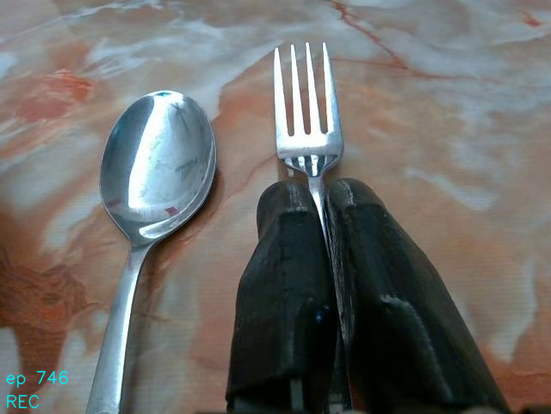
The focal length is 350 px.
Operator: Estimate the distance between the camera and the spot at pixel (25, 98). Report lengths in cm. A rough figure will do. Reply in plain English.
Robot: Roughly 17 cm.
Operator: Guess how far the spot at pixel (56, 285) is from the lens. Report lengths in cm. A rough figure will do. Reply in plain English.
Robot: Roughly 10 cm from the viewpoint.
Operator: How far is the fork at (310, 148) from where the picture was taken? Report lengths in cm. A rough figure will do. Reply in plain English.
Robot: The camera is 14 cm from the fork at (310, 148).
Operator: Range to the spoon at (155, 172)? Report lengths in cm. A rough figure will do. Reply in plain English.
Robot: Maybe 11 cm.
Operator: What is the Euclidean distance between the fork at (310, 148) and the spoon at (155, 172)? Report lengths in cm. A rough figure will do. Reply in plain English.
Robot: It's about 6 cm.
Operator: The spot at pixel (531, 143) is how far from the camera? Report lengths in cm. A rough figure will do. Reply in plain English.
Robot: Close to 13 cm.
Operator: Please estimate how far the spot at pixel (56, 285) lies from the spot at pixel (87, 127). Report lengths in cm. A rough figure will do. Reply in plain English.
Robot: 8 cm or so.
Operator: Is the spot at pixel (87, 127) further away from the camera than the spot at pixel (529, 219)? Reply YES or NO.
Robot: YES
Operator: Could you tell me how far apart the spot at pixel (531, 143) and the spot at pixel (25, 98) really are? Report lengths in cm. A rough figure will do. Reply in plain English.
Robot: About 23 cm.
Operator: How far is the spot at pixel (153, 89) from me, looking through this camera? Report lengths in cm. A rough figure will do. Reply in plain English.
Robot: I'd say 17 cm.
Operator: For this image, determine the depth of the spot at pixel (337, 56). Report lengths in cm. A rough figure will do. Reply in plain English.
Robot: 18 cm, roughly.
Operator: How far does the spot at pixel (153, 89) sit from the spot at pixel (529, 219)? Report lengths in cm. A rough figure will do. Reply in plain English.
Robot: About 16 cm.
